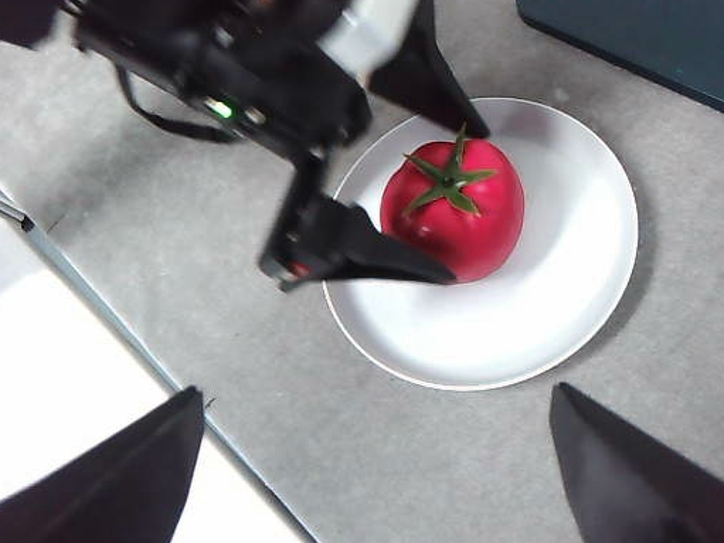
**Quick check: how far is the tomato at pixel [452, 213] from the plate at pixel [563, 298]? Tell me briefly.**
8.3 cm

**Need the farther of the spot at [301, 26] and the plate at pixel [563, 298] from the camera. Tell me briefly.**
That's the plate at pixel [563, 298].

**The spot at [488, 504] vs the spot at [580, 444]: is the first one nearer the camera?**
no

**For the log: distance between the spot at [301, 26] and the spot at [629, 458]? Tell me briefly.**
My estimate is 19.0 cm.

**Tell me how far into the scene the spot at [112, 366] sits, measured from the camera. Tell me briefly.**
Looks like 44.5 cm.

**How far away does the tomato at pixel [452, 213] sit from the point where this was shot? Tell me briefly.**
It's 32.2 cm away.

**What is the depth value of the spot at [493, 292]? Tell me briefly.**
Looks like 36.6 cm.

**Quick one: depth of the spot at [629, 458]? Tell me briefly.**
It's about 9.1 cm away.

